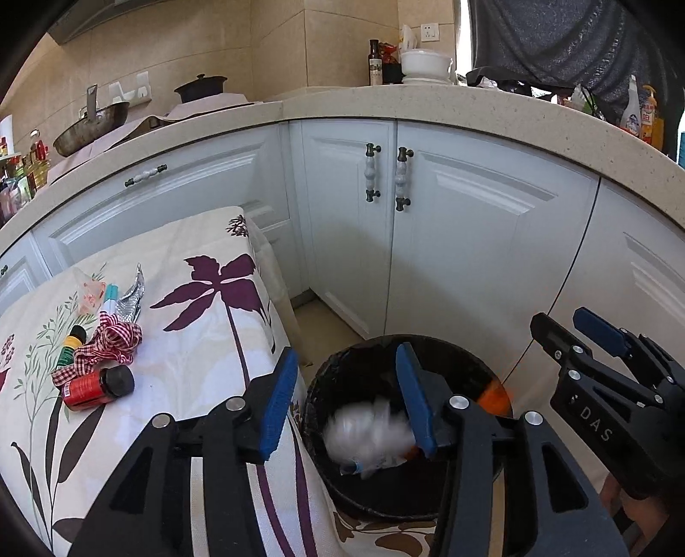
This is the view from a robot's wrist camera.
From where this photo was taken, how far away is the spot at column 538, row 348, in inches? The range from the camera to the spot at column 538, row 348 is 13.4 inches.
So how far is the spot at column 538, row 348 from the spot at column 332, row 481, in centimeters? The actual distance between the spot at column 538, row 348 and the spot at column 332, row 481 is close to 36.8 centimeters.
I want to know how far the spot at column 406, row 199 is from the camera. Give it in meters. The distance from the camera to the spot at column 406, row 199 is 0.447 meters.
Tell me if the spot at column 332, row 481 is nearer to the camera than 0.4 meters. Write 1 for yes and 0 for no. 1
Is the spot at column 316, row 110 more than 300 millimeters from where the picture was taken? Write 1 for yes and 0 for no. 1
